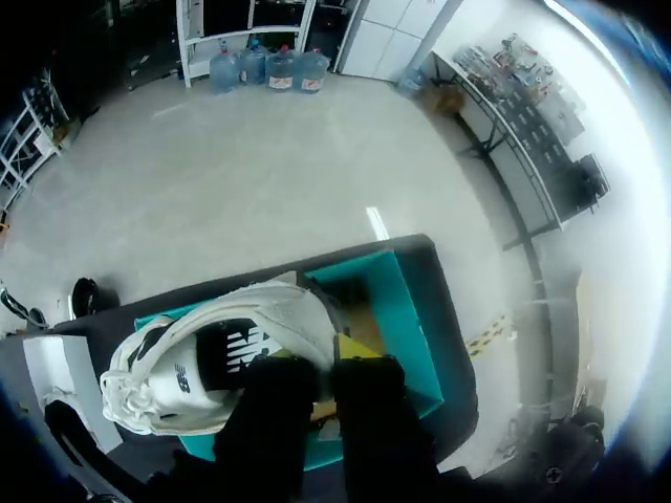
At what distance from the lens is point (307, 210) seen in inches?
53.09

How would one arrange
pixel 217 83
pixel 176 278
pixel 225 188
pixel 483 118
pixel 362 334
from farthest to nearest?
pixel 483 118, pixel 217 83, pixel 225 188, pixel 176 278, pixel 362 334

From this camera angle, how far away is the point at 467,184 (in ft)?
6.055

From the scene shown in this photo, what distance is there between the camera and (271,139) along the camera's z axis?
4.739 ft

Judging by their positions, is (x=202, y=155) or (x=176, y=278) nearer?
(x=176, y=278)

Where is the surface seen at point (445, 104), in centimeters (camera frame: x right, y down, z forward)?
(141.7, -182.5, 194.8)

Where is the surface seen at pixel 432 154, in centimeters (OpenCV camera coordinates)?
(101.6, -97.6, 183.2)

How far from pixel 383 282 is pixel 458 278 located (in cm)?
145.3

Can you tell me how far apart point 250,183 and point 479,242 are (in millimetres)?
1942

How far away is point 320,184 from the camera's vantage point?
1424mm

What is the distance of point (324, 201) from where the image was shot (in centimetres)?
139.5

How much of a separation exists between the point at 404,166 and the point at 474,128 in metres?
1.600

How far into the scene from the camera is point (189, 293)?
38.0cm

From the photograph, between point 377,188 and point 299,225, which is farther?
point 377,188

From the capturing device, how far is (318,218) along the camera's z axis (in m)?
1.351

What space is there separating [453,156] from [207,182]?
230.8 cm

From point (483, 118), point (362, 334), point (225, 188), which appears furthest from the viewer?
point (483, 118)

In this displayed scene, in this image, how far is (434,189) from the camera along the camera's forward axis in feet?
5.547

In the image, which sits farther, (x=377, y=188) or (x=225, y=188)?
(x=377, y=188)

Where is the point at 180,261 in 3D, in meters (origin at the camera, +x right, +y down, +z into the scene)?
(-0.848, 0.039, 1.073)

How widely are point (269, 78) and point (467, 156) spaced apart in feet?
7.367

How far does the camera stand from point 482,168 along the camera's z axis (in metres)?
2.042

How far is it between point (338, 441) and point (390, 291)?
0.279m
